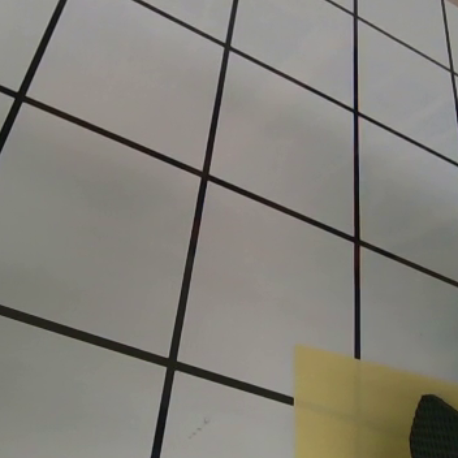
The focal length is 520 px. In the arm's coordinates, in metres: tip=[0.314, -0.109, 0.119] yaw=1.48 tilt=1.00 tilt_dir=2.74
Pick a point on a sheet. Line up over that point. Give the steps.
Sheet: pixel (349, 435)
Where the gripper would land: (33, 451)
Gap right in the image ~ 0.146 m
Gap up in the image ~ 0.010 m
Image right, in the arm's axes = (cos(yaw), sin(yaw)) = (cos(1.48), sin(1.48)) = (0.091, 0.996)
Image up, in the arm's axes = (-sin(yaw), cos(yaw)) = (-0.996, 0.091)
Move = gap right * image right + gap up * image up = 0.146 * (0.091, 0.996) + 0.010 * (-0.996, 0.091) = (0.003, 0.146) m
Target = tip + move = (0.314, -0.109) + (0.003, 0.146) = (0.317, 0.037) m
Distance to move = sqrt(0.003**2 + 0.146**2) = 0.146 m
Lined up to begin with (within 0.02 m)? 0.146 >= 0.02, so no
